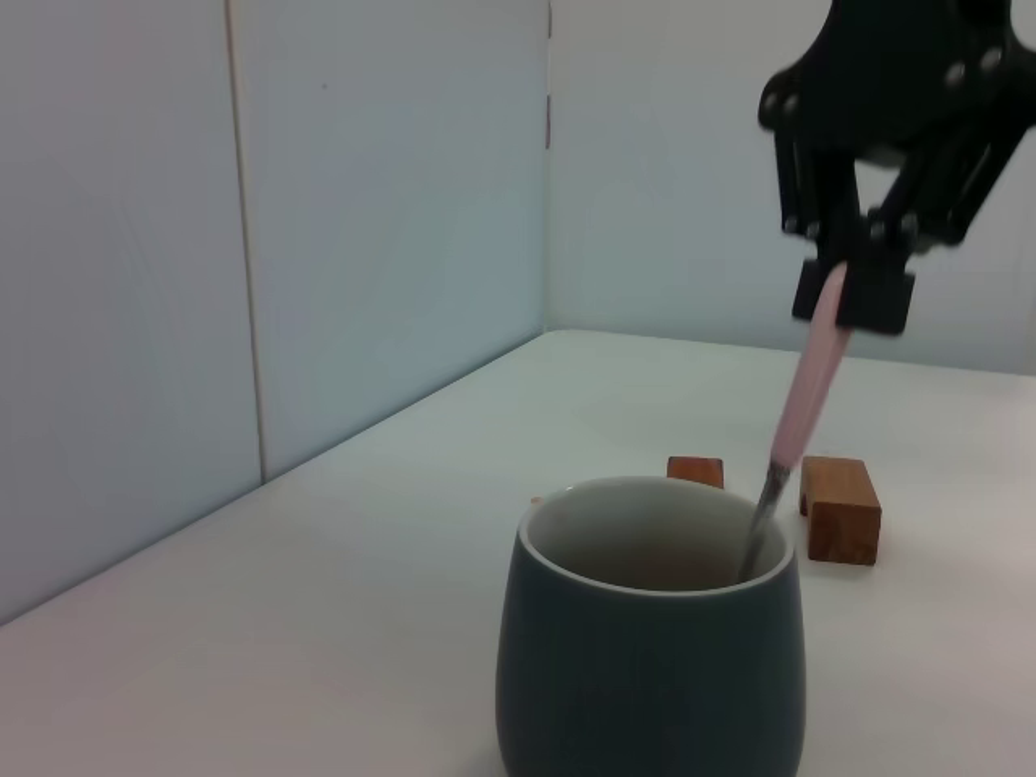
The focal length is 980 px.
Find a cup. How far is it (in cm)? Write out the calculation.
Position in the image: (648, 648)
Endpoints: (501, 626), (802, 626)
Size in the image = 802 - 501 = 301 px
Actual size ≈ 8.1 cm
Distance from the camera = focal length * actual size / size in the image = 980 * 8.1 / 301 = 26.4 cm
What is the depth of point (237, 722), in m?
0.34
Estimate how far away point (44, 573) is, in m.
0.42
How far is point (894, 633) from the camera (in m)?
0.39
